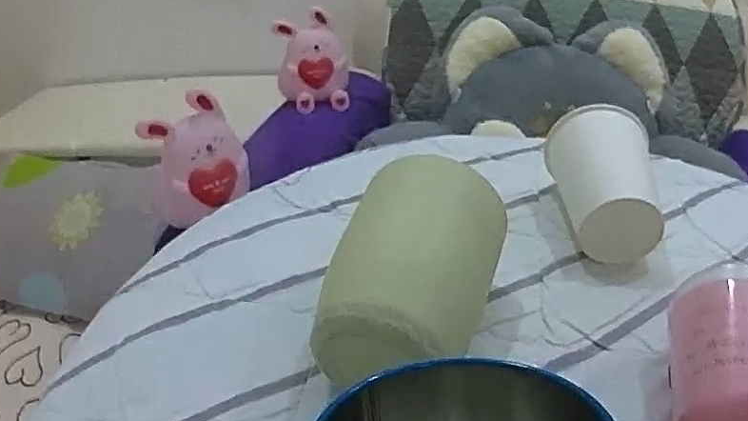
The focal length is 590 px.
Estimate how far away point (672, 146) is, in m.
0.882
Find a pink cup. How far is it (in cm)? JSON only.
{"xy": [735, 351], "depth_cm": 22.3}
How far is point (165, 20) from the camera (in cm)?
122.0
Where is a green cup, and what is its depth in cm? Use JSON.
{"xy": [417, 257], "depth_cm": 24.4}
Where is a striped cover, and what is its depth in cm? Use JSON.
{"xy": [185, 373], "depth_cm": 26.0}
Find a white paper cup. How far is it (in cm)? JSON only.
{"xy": [597, 145], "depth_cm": 34.6}
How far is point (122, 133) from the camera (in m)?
1.052
